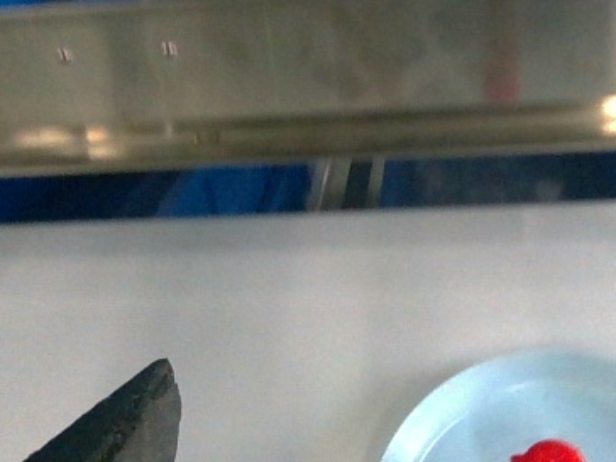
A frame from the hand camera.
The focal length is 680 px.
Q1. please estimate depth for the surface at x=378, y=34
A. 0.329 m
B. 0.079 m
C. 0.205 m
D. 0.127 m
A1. A. 0.329 m

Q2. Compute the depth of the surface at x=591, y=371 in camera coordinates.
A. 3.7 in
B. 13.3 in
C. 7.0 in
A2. B. 13.3 in

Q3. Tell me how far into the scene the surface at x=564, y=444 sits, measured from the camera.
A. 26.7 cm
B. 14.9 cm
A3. A. 26.7 cm

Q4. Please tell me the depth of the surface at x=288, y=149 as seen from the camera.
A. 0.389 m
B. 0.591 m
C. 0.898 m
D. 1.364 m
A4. A. 0.389 m

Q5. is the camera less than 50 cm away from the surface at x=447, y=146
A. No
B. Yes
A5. B. Yes

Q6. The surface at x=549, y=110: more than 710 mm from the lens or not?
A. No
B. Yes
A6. A. No

